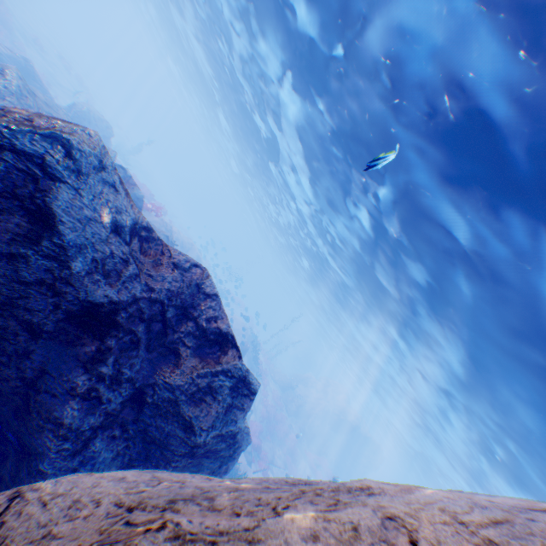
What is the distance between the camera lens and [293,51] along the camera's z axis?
11.7m

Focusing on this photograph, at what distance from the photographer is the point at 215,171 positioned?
79.9 metres

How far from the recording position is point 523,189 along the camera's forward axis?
6.34 meters

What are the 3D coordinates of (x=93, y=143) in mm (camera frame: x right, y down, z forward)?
(-2505, -1803, 3809)

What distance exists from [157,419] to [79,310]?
1907 mm

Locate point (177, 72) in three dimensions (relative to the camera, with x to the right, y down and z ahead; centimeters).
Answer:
(-1555, -3254, 4422)

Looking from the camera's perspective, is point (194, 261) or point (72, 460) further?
point (194, 261)

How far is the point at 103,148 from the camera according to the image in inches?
159

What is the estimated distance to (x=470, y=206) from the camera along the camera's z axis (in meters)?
7.86

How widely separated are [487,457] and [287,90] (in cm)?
2337

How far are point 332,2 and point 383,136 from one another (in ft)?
13.9

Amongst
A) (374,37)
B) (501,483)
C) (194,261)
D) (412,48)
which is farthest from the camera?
(501,483)

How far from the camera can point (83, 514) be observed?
1.84 m

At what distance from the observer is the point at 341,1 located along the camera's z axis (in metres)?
8.09

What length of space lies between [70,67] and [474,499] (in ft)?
152

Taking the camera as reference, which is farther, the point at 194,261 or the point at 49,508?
the point at 194,261

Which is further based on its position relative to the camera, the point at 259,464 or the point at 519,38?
the point at 259,464

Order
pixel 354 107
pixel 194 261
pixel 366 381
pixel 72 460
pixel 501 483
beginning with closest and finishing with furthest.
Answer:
pixel 72 460, pixel 194 261, pixel 354 107, pixel 501 483, pixel 366 381

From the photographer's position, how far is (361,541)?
1262mm

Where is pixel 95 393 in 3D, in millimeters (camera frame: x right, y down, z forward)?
(-2210, 1507, 3408)

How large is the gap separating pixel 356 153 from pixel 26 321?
11945 mm

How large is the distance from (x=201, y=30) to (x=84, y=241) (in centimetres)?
2622

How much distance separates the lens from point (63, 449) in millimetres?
3197
